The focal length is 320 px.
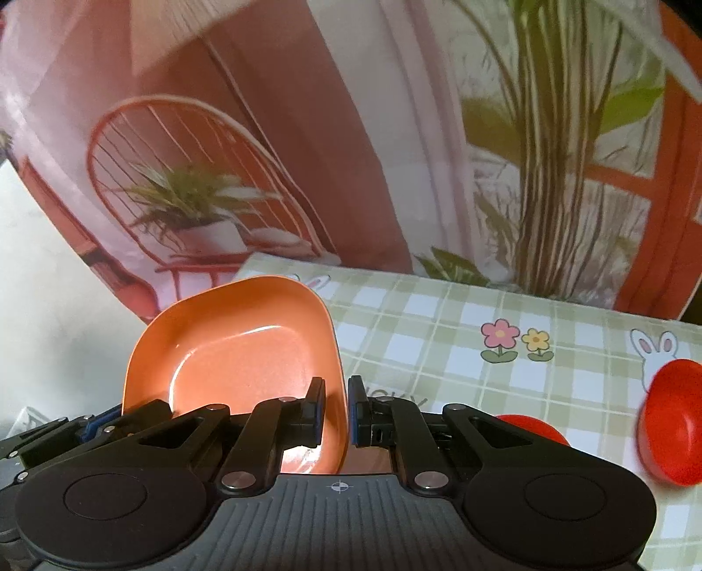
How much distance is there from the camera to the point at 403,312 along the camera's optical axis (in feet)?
1.21

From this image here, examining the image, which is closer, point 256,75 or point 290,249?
point 256,75

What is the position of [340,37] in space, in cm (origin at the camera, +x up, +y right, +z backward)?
(21.7, 0.3, -19.8)

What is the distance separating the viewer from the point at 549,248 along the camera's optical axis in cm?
30.6

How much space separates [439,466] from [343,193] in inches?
13.70

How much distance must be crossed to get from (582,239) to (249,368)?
1.102ft

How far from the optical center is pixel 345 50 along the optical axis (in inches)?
8.21

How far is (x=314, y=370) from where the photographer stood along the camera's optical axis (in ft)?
0.56

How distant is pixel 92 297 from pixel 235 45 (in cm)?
95.9

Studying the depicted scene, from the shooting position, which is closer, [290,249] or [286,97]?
[286,97]

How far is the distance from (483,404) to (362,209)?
0.838ft

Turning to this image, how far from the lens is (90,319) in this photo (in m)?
0.87

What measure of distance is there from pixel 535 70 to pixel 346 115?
0.17 metres

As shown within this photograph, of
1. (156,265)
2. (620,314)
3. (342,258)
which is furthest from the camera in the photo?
(156,265)

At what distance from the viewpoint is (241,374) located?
0.597ft

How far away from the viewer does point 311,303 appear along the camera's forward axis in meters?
0.18

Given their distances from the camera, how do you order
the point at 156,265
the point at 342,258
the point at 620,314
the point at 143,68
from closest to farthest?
1. the point at 143,68
2. the point at 620,314
3. the point at 342,258
4. the point at 156,265

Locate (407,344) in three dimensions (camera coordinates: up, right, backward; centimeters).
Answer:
(-3.9, 7.4, -34.0)

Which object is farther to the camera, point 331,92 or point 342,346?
point 342,346

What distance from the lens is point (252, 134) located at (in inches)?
12.43

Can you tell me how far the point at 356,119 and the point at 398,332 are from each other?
22.3cm

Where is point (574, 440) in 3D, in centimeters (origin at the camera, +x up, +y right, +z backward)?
(-11.7, 20.8, -21.6)

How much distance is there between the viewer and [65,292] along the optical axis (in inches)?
30.77
